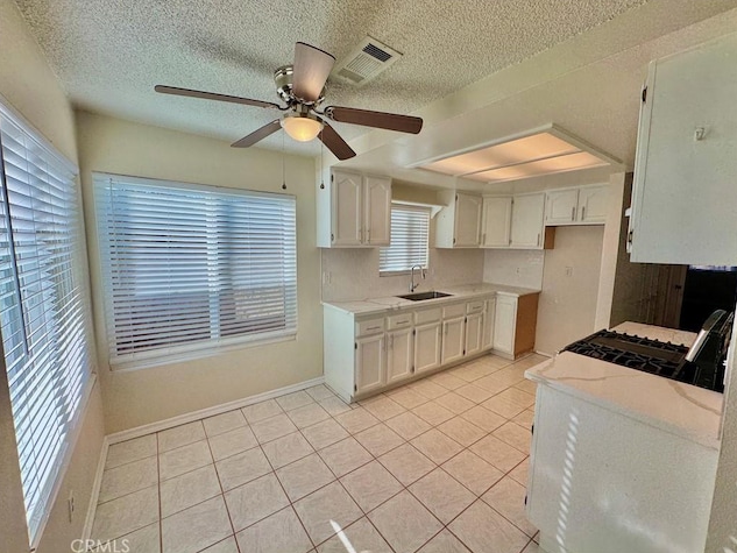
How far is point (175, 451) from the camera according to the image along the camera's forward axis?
91.9 inches

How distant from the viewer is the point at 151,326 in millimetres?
2470

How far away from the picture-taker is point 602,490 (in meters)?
1.34

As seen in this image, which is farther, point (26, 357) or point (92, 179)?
point (92, 179)

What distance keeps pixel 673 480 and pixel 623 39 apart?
5.48ft

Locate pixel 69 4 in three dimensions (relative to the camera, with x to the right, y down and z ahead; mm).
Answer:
(-1103, -1004, 1150)

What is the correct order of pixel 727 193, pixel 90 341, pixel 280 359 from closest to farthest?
pixel 727 193
pixel 90 341
pixel 280 359

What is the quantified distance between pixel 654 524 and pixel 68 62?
329 cm

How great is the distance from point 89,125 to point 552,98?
2892 millimetres

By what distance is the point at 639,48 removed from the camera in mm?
1171

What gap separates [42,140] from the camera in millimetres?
1399

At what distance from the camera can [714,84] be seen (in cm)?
101

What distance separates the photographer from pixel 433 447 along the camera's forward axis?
237 cm

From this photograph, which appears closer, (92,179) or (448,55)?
(448,55)

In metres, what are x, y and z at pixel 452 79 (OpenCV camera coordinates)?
(0.43, -1.01, 1.59)

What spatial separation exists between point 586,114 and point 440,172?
147 cm

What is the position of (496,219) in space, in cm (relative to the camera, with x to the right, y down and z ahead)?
(176, -78, 424)

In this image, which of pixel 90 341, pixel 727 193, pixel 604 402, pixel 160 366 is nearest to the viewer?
pixel 727 193

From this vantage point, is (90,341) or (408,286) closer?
(90,341)

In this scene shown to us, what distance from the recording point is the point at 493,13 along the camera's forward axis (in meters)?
1.14

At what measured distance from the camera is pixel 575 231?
12.7 ft

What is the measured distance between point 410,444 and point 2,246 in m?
2.51

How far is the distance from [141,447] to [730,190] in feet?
11.7
